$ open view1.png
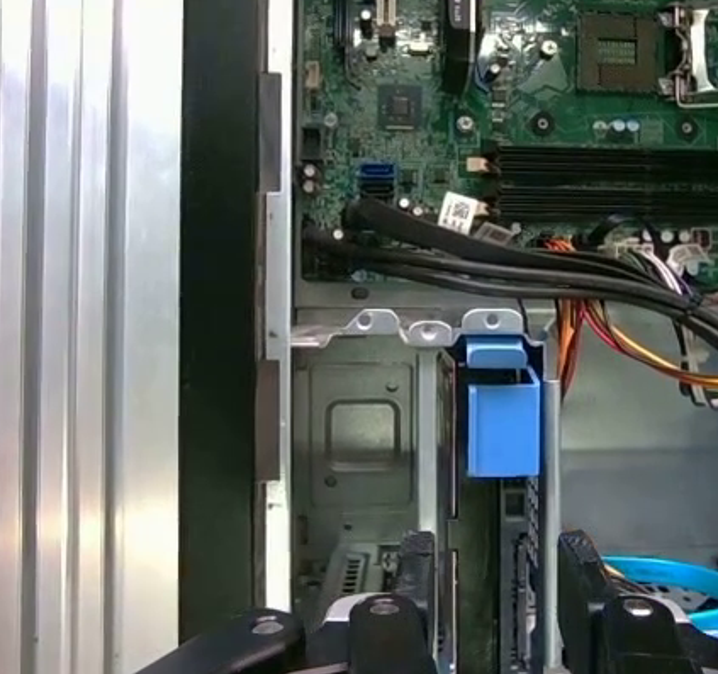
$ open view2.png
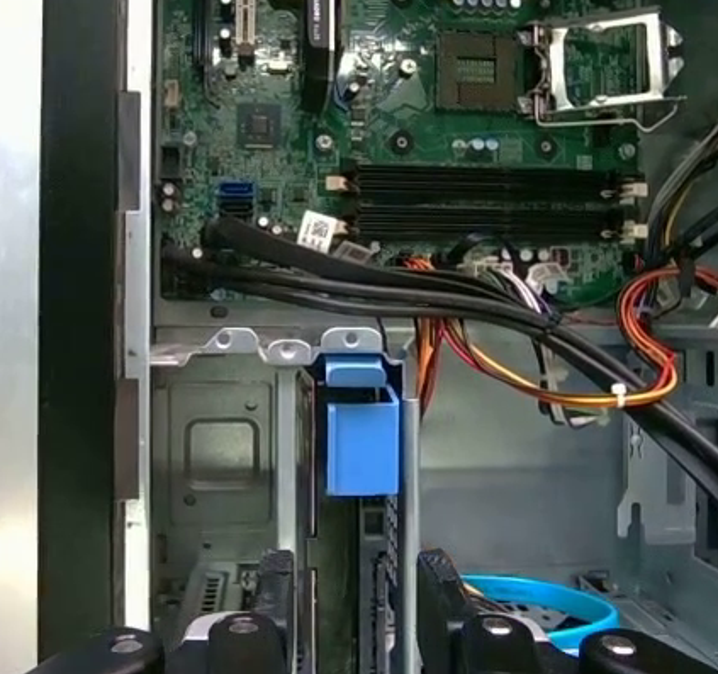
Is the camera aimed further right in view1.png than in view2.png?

no

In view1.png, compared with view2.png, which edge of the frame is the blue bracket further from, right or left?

left

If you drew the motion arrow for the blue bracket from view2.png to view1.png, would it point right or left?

right

